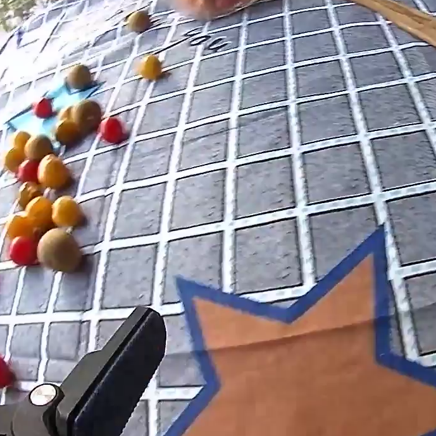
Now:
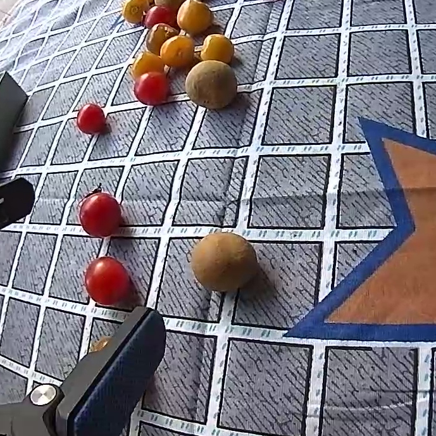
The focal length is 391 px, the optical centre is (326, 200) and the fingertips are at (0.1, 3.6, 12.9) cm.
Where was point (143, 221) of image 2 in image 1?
[25, 376]
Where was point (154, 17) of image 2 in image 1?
[24, 173]
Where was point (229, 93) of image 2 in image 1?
[73, 259]
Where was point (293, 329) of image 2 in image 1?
out of view
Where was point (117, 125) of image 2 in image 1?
[3, 283]
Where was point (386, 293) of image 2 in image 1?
out of view
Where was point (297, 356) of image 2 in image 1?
out of view
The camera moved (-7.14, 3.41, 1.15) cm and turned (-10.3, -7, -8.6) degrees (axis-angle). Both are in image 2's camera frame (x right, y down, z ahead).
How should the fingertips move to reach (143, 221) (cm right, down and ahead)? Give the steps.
In image 1: (25, 376)
Lens distortion: too large to triangulate
Depth ≈ 17.8 cm
Right of the camera ≈ -9.0 cm
Down from the camera ≈ 1.0 cm
Offset = (right, down, depth) − fingertips = (-9.0, 1.0, 17.8) − (0.1, 3.6, 12.9) = (-9.1, -2.6, 4.9) cm
Between the fingers? no
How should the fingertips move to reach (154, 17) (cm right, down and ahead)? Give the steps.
In image 1: (24, 173)
Lens distortion: too large to triangulate
Depth ≈ 23.7 cm
Right of the camera ≈ -12.3 cm
Down from the camera ≈ -13.0 cm
Offset = (right, down, depth) − fingertips = (-12.3, -13.0, 23.7) − (0.1, 3.6, 12.9) = (-12.4, -16.6, 10.8) cm
Between the fingers? no
